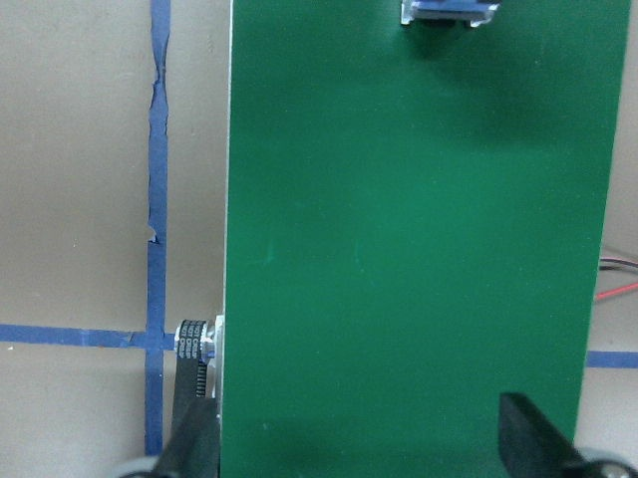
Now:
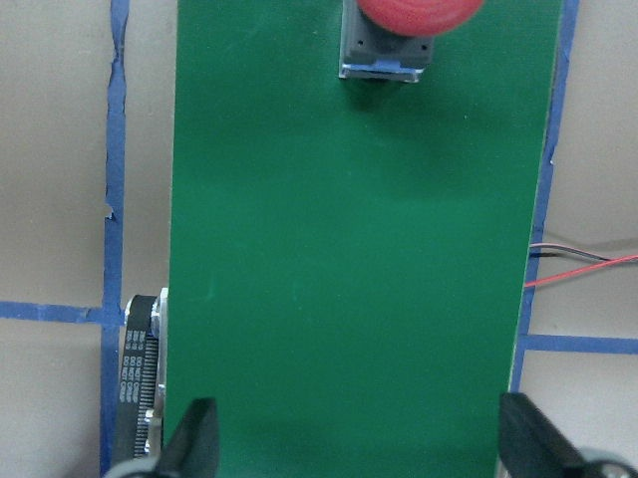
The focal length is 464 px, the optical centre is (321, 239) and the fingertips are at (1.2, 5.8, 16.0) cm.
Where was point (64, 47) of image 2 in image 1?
[106, 69]
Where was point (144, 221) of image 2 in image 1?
[187, 244]
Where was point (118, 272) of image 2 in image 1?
[161, 295]
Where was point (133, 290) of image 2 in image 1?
[177, 313]
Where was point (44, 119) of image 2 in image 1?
[86, 143]
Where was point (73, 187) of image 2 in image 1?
[116, 211]
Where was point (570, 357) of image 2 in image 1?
[627, 373]
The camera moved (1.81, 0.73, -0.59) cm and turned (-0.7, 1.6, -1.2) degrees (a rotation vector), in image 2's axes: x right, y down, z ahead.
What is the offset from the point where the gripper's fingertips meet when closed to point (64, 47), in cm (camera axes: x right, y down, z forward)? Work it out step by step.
In image 1: (106, 69)
Lens distortion: small
Corrected for the turn = (106, 69) rotated by (0.7, -1.6, 1.2) degrees = (93, 56)
Shift in x = 93 - 64 = 29 px
Pixels from centre = 93 - 321 = -228 px
Depth = (focal length · move right - pixels from centre · move ahead) / shift = (464 · 1.81 - (-228) · (-0.59)) / 29 = (839.84 - 134.52) / 29 = 705.32 / 29 = 24.3 cm
Right of the camera = (x - centre x) · depth / focal length = (64 - 321) · 24.3 / 464 = -13.5 cm
Down from the camera = (y - centre y) · depth / focal length = (47 - 239) · 24.3 / 464 = -10.1 cm
Offset = (right, down, depth) - fingertips = (-13.5, -10.1, 24.3) - (1.2, 5.8, 16.0) = (-14.7, -15.9, 8.3) cm
Between the fingers? no
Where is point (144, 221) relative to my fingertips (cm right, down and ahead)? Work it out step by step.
In image 1: (187, 244)
Lens distortion: small
Corrected for the turn = (187, 244) rotated by (0.7, -1.6, 1.2) degrees = (173, 235)
Shift in x = 173 - 144 = 29 px
Pixels from centre = 173 - 321 = -148 px
Depth = (focal length · move right - pixels from centre · move ahead) / shift = (464 · 1.81 - (-148) · (-0.59)) / 29 = (839.84 - 87.32) / 29 = 752.52 / 29 = 25.9 cm
Right of the camera = (x - centre x) · depth / focal length = (144 - 321) · 25.9 / 464 = -9.9 cm
Down from the camera = (y - centre y) · depth / focal length = (221 - 239) · 25.9 / 464 = -1.0 cm
Offset = (right, down, depth) - fingertips = (-9.9, -1.0, 25.9) - (1.2, 5.8, 16.0) = (-11.1, -6.8, 9.9) cm
Between the fingers? no
